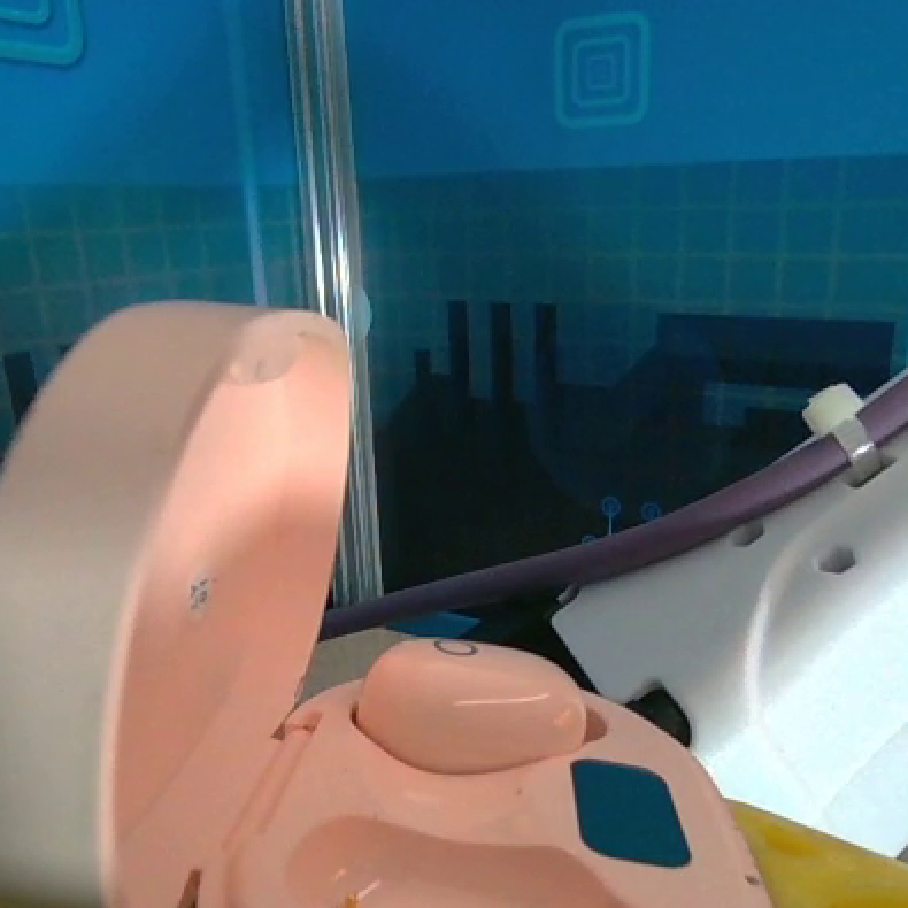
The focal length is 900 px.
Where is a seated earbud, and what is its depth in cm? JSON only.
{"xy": [456, 706], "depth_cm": 8.7}
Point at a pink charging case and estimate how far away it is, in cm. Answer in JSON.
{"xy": [502, 895], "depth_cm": 7.0}
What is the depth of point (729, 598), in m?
0.141
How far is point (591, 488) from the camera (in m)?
0.777
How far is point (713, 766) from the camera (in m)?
0.125
